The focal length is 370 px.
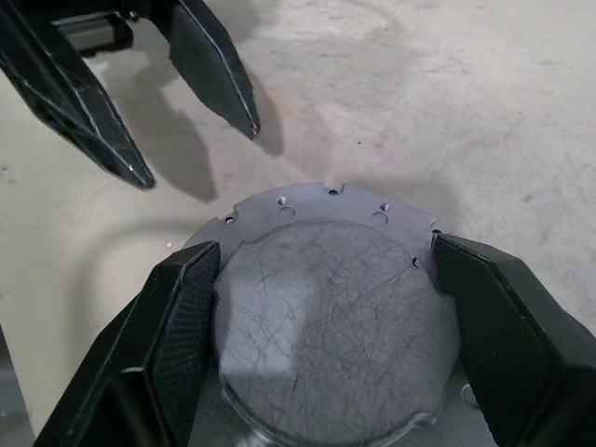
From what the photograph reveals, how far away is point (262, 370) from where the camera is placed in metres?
0.080

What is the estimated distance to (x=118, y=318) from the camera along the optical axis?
0.067 metres

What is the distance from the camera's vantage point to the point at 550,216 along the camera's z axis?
14.8cm

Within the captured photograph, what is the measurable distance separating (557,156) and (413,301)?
4.91 inches

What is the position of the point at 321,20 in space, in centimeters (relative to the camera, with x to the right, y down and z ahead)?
(1.6, -11.6, 20.8)

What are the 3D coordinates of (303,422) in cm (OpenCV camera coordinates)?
(0.2, 4.0, 7.4)

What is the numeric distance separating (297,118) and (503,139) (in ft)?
0.314

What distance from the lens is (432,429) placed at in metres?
0.075

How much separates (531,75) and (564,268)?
10.6cm

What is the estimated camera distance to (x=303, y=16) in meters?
0.209

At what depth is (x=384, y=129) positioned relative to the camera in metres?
0.172

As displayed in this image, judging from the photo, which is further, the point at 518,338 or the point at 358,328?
the point at 358,328

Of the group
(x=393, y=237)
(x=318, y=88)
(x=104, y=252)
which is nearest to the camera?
(x=393, y=237)

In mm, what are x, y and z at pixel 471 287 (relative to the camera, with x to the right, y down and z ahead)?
(40, 14, 81)

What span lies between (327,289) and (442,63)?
0.511ft

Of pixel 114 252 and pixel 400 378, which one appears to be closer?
pixel 400 378

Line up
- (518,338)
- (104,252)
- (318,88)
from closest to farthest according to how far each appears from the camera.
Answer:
1. (518,338)
2. (104,252)
3. (318,88)

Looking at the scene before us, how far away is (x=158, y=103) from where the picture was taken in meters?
0.176

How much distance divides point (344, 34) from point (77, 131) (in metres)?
0.154

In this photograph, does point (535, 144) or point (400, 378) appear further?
point (535, 144)

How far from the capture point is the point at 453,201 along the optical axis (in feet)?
0.503

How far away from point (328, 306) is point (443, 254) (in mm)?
34

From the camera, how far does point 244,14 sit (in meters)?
0.210
